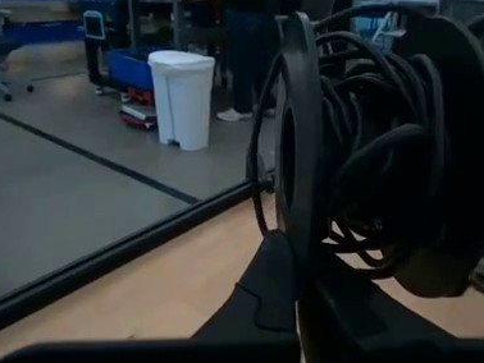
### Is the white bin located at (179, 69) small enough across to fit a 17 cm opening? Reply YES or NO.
NO

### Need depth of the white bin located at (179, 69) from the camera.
266.2 cm

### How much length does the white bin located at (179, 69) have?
65.2 cm

